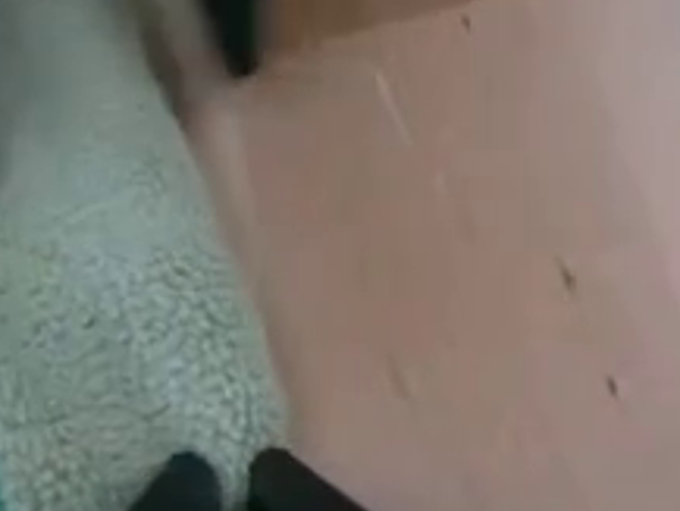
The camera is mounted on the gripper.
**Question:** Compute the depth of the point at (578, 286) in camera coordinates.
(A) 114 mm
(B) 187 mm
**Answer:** A

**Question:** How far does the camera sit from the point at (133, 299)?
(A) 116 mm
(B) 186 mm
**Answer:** A

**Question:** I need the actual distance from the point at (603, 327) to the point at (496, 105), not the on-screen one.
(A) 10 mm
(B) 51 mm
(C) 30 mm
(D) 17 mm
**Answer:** C

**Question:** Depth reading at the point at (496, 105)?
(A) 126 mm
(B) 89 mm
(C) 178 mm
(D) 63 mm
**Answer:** A

